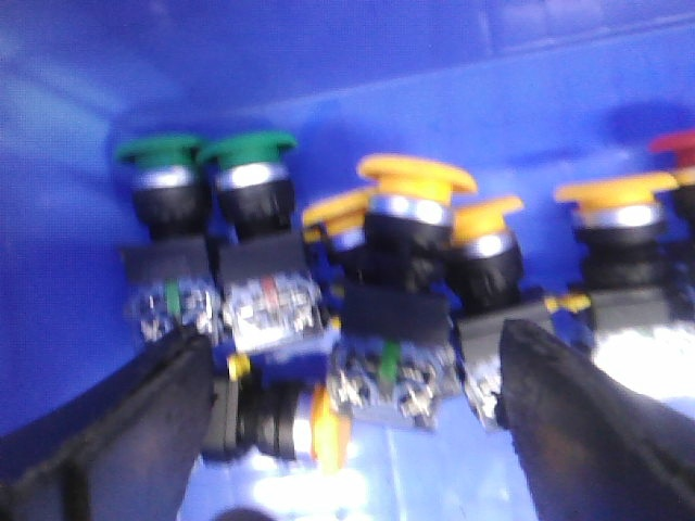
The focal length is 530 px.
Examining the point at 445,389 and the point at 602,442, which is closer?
the point at 602,442

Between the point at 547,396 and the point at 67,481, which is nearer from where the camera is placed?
the point at 67,481

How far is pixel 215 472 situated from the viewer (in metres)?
0.220

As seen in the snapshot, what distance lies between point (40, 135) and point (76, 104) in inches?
0.66

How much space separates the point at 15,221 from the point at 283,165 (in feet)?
0.319

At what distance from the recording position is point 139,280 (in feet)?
0.651

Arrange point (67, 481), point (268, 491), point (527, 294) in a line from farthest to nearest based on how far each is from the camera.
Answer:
1. point (268, 491)
2. point (527, 294)
3. point (67, 481)

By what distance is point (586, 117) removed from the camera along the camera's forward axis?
21.0 cm

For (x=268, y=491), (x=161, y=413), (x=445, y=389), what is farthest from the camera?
(x=268, y=491)

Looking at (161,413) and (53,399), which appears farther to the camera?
(53,399)

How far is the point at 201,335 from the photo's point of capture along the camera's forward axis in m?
0.105

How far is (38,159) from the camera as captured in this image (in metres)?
0.191

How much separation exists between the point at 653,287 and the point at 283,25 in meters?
0.152

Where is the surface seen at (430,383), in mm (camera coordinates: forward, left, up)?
(159, -25, -44)

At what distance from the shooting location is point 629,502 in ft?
0.229

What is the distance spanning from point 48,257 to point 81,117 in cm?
5.2

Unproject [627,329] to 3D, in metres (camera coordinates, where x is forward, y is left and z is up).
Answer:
(0.180, -0.093, -0.031)

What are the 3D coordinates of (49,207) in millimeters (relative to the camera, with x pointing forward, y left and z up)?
(194, 108, 10)

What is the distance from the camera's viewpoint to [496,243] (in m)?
0.184

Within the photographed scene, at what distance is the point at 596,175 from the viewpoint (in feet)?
0.685

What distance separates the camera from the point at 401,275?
162mm

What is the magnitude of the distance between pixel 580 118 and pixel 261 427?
169 millimetres

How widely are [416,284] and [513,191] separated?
2.95 inches
